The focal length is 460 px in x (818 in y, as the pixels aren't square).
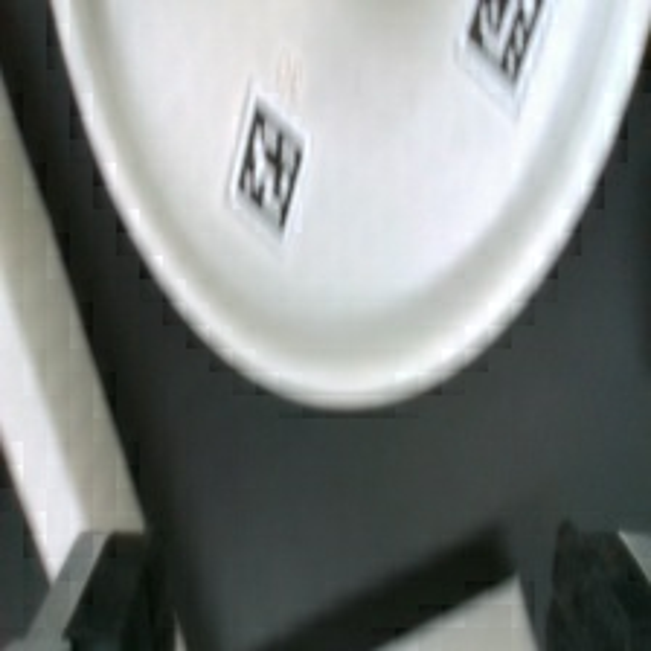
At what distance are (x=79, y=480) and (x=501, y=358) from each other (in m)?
0.169

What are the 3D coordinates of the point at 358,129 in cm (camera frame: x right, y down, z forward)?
(1.0, -3.9, 16.6)

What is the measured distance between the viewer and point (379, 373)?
183mm

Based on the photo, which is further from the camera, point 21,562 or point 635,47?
point 21,562

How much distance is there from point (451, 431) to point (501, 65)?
0.083 meters

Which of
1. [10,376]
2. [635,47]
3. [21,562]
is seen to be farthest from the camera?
[21,562]

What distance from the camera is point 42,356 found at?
6.88 inches

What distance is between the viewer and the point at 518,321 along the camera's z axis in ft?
0.594

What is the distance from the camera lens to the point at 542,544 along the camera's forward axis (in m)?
0.198

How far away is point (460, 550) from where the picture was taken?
20.1cm

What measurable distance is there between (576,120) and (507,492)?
8.8 cm

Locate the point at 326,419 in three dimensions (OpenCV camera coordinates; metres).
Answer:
(-0.001, 0.024, 0.194)

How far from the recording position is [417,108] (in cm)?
16.4

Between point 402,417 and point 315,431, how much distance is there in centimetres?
3.7

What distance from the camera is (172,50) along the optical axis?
0.540 feet

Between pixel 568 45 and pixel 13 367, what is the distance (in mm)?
207

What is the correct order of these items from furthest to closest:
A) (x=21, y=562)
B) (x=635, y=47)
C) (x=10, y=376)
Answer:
(x=21, y=562) > (x=10, y=376) > (x=635, y=47)

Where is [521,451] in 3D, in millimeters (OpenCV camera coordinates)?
(79, 31, 191)

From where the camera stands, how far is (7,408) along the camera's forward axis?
171 millimetres

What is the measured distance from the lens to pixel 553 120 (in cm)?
16.1

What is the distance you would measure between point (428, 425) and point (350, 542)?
0.046 metres

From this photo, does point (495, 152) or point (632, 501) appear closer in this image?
point (495, 152)
